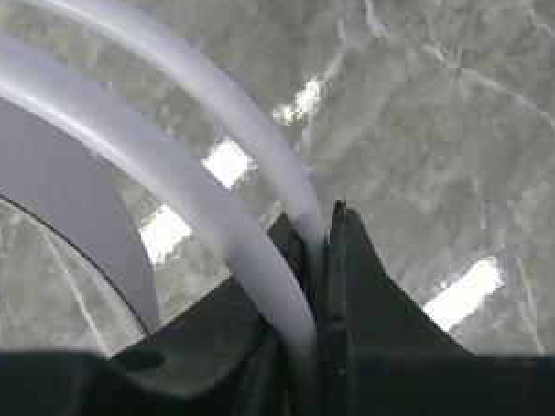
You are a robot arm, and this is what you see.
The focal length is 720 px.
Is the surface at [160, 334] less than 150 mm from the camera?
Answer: Yes.
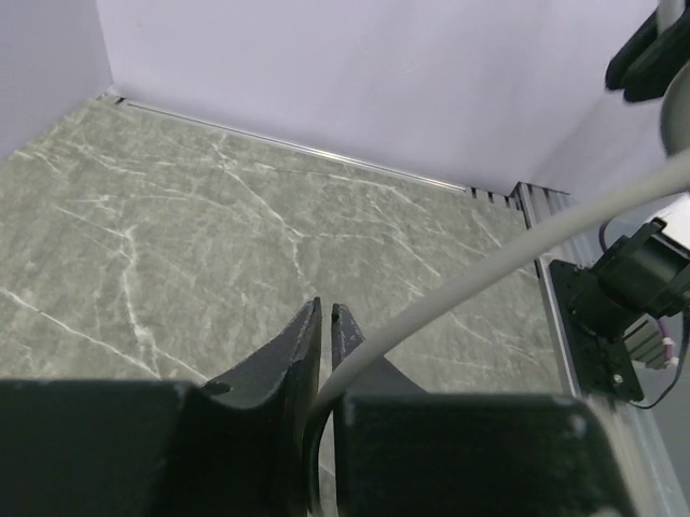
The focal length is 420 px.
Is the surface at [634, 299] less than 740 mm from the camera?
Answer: Yes.
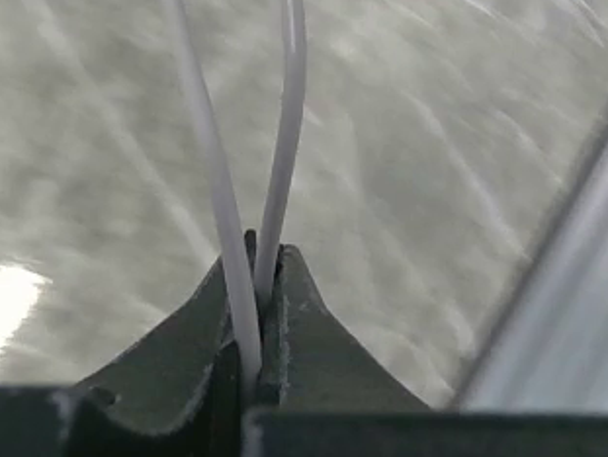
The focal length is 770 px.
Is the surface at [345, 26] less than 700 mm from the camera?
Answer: Yes.
